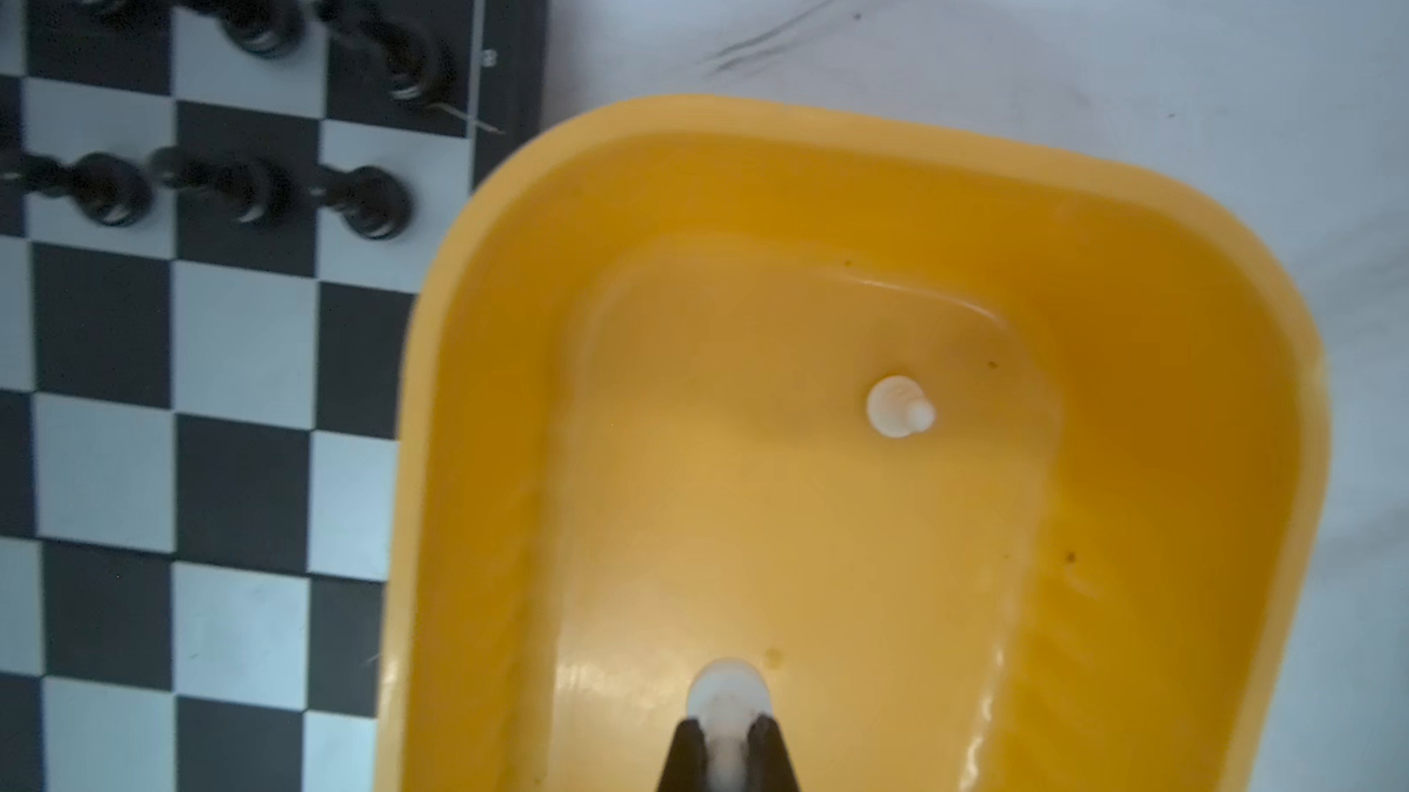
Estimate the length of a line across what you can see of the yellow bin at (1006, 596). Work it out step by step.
True size ≈ 16.2 cm
Opposite edges: (395, 523), (1299, 584)
Size in pixels = √((1299 - 395)² + (584 - 523)²) = 906 px
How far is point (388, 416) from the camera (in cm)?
14.8
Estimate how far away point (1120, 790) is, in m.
0.130
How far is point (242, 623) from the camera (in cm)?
15.5
